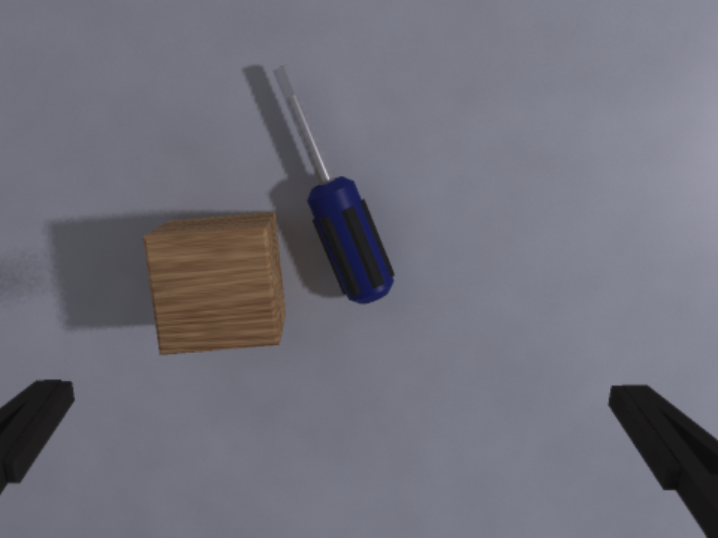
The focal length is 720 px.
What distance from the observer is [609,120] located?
0.839 ft

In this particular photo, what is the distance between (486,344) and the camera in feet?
0.887

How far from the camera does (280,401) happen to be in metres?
0.272

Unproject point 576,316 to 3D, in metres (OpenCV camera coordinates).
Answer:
(0.080, 0.017, 0.270)

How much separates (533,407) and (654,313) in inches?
2.21

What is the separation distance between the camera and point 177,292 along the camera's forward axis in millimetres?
223

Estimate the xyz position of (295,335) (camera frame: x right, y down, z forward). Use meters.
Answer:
(-0.024, 0.025, 0.267)

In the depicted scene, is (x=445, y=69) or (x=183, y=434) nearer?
(x=445, y=69)

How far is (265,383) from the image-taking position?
27.0 cm

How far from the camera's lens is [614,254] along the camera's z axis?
0.871ft

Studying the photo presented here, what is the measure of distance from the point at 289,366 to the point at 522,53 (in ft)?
0.455

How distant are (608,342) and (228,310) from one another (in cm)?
14.2

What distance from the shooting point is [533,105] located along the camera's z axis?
0.253 metres

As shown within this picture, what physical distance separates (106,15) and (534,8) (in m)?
0.145

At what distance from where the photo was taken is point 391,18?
0.806 feet
